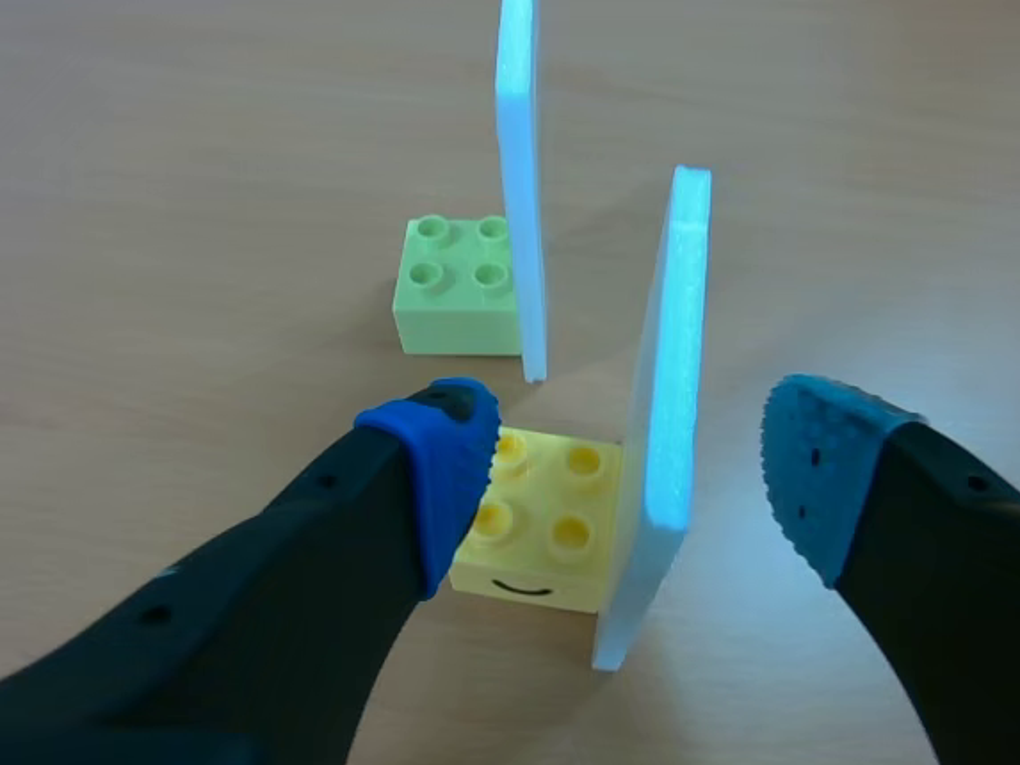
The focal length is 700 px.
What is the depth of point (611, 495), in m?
0.144
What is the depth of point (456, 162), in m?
0.228
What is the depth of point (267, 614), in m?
0.072
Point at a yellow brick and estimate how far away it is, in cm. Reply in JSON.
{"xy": [540, 541], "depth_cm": 13.8}
